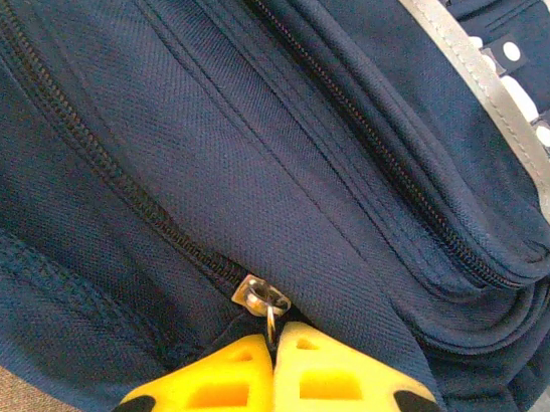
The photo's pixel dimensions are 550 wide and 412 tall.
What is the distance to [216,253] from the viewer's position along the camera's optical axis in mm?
90

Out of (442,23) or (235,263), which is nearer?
(235,263)

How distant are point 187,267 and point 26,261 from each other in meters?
0.047

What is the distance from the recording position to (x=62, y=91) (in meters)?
0.092

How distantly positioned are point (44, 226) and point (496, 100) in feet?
0.504

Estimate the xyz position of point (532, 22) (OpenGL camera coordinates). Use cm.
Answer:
(19.2, 13.7, -29.4)

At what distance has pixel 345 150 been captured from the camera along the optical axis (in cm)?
11.9

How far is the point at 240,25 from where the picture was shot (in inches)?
4.50

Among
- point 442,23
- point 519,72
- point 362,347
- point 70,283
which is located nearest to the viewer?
point 362,347

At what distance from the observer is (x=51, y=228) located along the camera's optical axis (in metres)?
0.110

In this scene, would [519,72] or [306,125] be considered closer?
[306,125]

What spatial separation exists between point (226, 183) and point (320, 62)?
5.6 centimetres

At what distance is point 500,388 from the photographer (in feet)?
0.426

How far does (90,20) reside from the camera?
3.61 inches

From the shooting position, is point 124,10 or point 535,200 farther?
point 535,200

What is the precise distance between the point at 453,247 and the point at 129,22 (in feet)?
0.365

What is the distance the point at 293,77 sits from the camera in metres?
0.118

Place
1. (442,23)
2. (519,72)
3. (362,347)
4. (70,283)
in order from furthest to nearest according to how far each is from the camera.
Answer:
(519,72) → (442,23) → (70,283) → (362,347)

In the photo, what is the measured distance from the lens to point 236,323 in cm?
9.7

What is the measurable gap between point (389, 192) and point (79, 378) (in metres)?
0.101

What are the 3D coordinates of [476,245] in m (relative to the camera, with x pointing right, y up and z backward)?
(0.061, -0.012, -0.121)

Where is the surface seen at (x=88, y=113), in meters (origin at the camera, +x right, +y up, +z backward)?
(-0.044, 0.022, -0.092)

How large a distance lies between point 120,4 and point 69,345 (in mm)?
87
